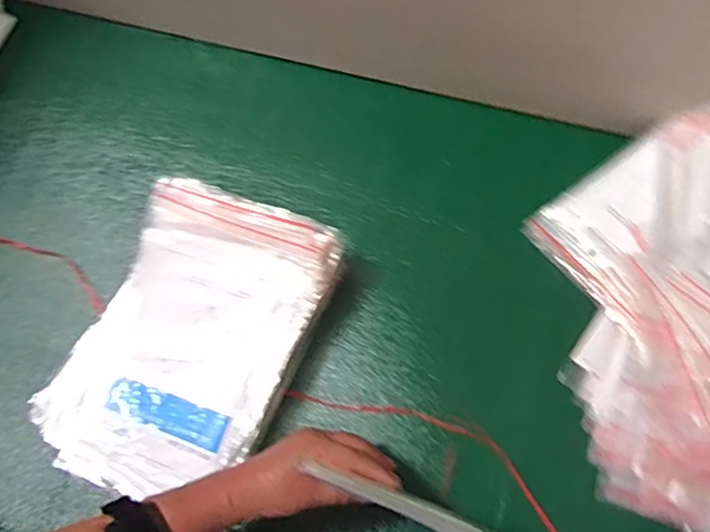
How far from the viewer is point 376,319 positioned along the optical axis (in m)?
0.636

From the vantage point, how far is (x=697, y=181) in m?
0.584

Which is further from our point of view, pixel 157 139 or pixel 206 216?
pixel 157 139

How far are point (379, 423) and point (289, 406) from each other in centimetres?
9.0

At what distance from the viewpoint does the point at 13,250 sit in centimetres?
66.8

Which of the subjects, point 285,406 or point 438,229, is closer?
point 285,406

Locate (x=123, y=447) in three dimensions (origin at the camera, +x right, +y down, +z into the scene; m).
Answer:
(-0.216, 0.169, 0.574)

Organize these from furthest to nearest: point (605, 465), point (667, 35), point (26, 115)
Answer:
point (26, 115), point (667, 35), point (605, 465)

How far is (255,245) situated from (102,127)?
0.277 m

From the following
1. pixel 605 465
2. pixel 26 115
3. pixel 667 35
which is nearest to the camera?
pixel 605 465

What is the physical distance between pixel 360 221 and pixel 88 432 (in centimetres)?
34.1

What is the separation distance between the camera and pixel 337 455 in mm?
494

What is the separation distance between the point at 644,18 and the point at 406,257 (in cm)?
35.5

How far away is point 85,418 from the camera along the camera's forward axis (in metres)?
0.592

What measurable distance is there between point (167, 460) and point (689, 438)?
443 millimetres

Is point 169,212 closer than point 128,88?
Yes

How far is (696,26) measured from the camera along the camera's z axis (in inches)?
24.68

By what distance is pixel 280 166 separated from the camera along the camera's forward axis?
69.5 cm

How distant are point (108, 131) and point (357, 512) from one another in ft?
1.646

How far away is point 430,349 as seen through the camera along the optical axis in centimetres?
63.1

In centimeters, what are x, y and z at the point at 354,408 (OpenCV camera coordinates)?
(0.0, 14.0, 60.6)

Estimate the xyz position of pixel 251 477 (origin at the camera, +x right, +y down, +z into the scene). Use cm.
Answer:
(-7.9, 16.3, 47.4)

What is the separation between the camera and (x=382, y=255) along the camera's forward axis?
25.57 inches
